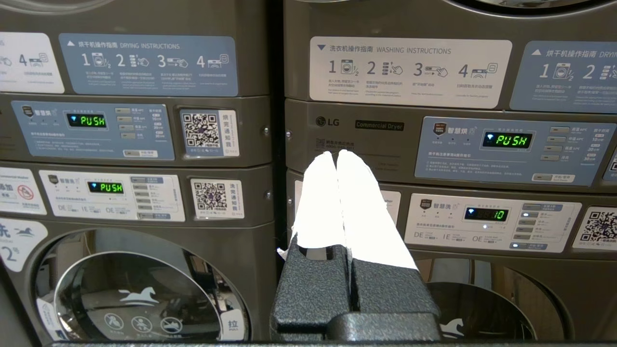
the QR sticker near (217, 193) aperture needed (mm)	96
